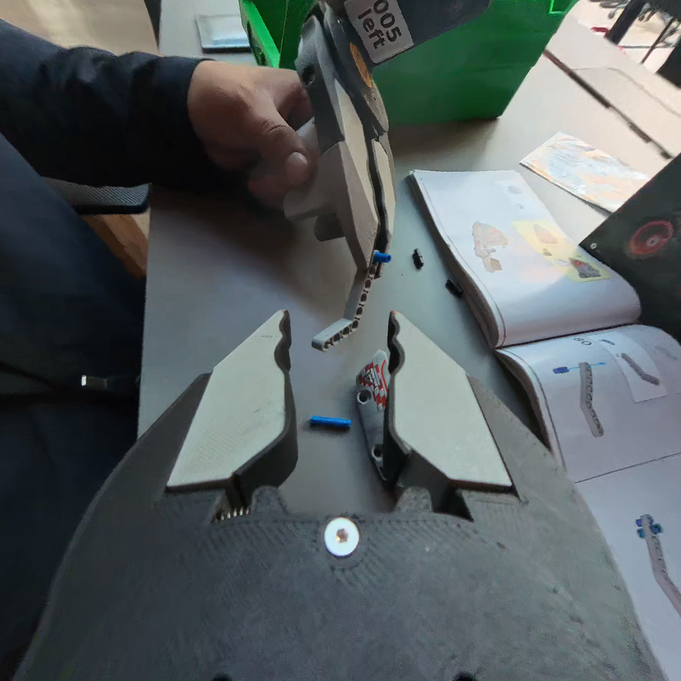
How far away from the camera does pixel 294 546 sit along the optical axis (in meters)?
0.048

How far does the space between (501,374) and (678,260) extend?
14.9 cm

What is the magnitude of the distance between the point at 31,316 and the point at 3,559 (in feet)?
0.381

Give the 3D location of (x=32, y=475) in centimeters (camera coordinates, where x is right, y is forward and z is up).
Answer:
(-15.0, 13.9, -6.6)

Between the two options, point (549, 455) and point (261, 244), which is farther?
point (261, 244)

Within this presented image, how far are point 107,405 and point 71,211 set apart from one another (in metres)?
0.151

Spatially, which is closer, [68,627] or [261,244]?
[68,627]

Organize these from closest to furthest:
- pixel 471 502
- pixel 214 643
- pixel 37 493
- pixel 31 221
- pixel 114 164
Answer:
pixel 214 643 → pixel 471 502 → pixel 37 493 → pixel 31 221 → pixel 114 164

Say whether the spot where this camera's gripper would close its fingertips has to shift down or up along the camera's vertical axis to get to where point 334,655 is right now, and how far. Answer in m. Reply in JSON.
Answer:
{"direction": "down", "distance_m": 0.056}

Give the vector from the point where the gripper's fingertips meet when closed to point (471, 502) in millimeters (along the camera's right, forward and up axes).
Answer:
(27, -94, -47)

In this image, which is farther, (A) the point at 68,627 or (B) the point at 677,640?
(B) the point at 677,640

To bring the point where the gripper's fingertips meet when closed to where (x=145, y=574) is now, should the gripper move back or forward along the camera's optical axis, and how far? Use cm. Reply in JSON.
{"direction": "back", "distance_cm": 10.7}

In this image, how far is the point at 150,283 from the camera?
0.206 meters

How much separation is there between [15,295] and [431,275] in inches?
10.42

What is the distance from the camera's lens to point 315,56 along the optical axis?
0.142m

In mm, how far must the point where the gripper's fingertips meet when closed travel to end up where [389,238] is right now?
55

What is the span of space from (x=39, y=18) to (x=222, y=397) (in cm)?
359.8

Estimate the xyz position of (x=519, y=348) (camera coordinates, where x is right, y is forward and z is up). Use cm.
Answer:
(12.6, 20.1, -0.6)

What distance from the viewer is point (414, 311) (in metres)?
0.217

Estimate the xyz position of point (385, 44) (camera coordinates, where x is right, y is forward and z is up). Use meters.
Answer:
(0.029, 0.188, 0.195)

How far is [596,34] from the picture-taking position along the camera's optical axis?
536 millimetres

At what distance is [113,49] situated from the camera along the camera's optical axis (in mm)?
1875

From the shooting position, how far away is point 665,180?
19.7 cm

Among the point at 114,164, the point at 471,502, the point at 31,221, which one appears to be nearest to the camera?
the point at 471,502

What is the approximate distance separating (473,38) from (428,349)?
0.343m

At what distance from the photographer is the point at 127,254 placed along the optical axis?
899 mm

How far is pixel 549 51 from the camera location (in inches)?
18.80
